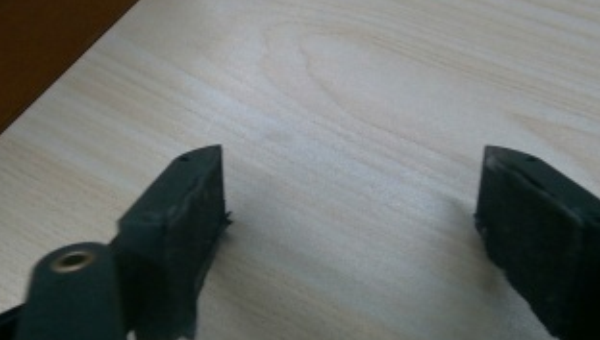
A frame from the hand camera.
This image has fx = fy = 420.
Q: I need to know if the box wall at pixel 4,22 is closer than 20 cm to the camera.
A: yes
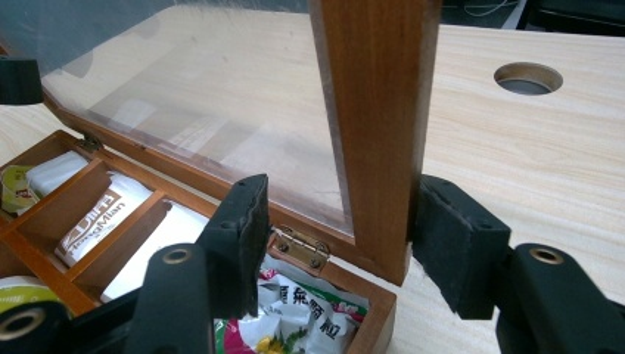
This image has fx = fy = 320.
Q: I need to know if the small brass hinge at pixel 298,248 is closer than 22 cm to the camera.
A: yes
